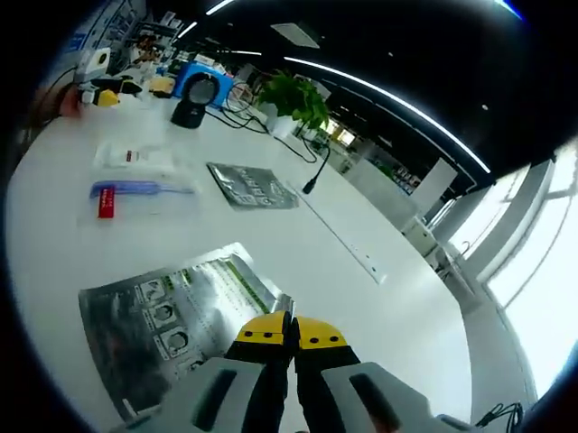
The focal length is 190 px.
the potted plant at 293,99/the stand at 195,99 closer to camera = The stand.
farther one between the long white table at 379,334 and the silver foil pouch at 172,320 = The long white table.
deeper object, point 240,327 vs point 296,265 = Point 296,265.
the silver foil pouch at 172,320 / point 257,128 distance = 797 millimeters.
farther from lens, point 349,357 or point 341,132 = Point 341,132.
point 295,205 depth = 356 millimeters.
